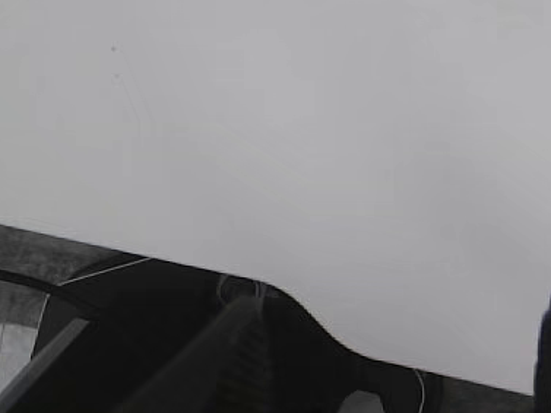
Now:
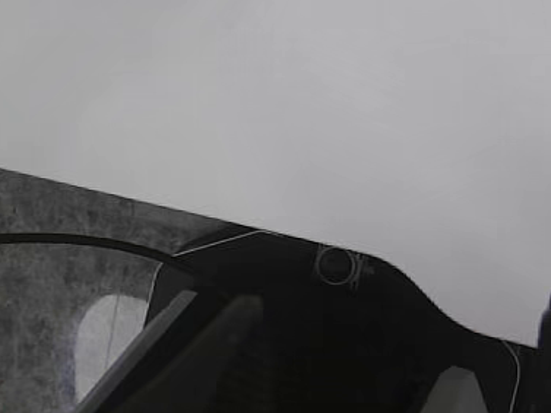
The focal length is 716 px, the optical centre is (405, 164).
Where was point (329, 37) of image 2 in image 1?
[221, 61]
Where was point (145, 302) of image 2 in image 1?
[33, 332]
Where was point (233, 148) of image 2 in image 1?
[117, 172]
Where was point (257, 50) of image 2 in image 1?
[145, 72]
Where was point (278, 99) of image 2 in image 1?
[166, 123]
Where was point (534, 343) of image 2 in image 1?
[423, 366]
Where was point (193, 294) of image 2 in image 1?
[85, 322]
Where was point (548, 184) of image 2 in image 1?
[438, 209]
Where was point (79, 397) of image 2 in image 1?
out of view
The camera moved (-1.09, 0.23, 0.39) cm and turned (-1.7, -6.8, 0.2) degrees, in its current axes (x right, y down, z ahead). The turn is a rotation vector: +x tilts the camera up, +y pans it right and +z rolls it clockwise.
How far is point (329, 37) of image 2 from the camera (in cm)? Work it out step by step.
Match in image 1: (221, 61)
Lens distortion: small
Without the rotation = (221, 61) rotated by (1.7, 6.8, -0.2) degrees = (308, 42)
Disparity in x = 308 - 329 = -21 px
Pixels from centre = 308 - 405 = -97 px
Depth = (focal length · move right - pixels from centre · move ahead) / disparity = (716 · (-1.09) - (-97) · 0.39) / (-21) = (-780.44 - (-37.83)) / (-21) = -742.61 / (-21) = 35.4 cm
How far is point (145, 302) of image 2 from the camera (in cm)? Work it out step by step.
Match in image 1: (33, 332)
Lens distortion: small
Without the rotation = (33, 332) rotated by (1.7, 6.8, -0.2) degrees = (138, 303)
Disparity in x = 138 - 145 = -7 px, too small to triangulate
Depth by eye ≈ 120.8 cm
